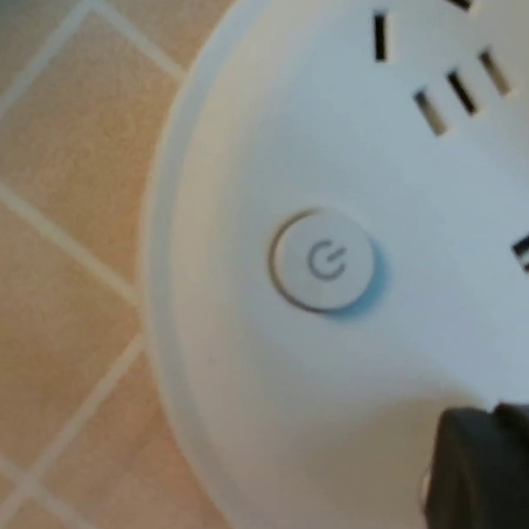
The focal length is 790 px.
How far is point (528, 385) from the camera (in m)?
0.12
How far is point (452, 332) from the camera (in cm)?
11.7
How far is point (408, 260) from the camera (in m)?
0.12
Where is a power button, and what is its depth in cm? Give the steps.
Position in the image: (321, 249)
Endpoints: (271, 260), (374, 260)
Size in pixels = 374 - 271 = 103 px
Physical size ≈ 1.5 cm
Distance = focal length · physical size / size in pixels = 790 · 1.5 / 103 = 11.5 cm
